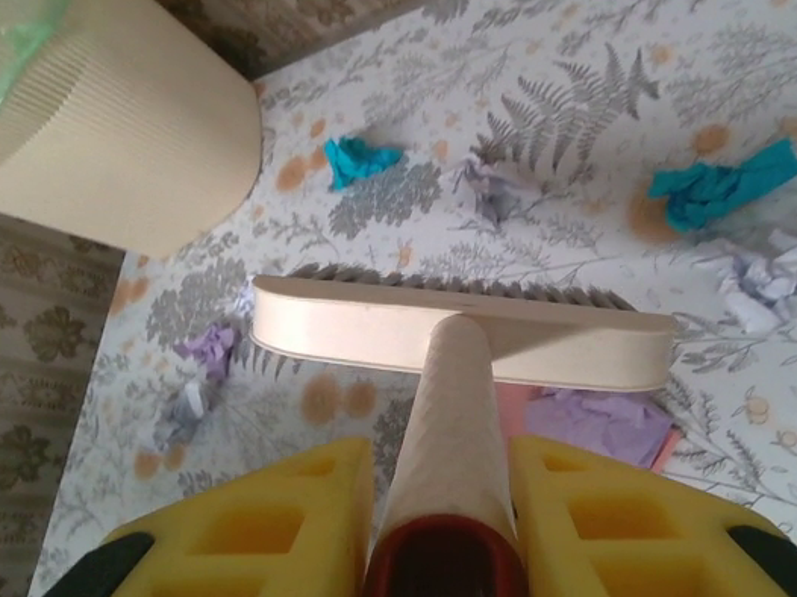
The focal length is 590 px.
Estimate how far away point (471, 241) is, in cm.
44.8
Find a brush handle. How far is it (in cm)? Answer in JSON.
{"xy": [450, 468], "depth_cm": 8.5}
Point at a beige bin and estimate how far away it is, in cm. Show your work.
Position in the image: (120, 143)
Endpoints: (23, 74), (236, 208)
Size in pixels = √((236 - 23)² + (208 - 74)²) = 252 px
Physical size ≈ 22.9 cm
Distance = focal length × physical size / size in pixels = 590 × 22.9 / 252 = 53.6 cm
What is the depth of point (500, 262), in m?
0.427
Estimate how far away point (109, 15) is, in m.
0.497
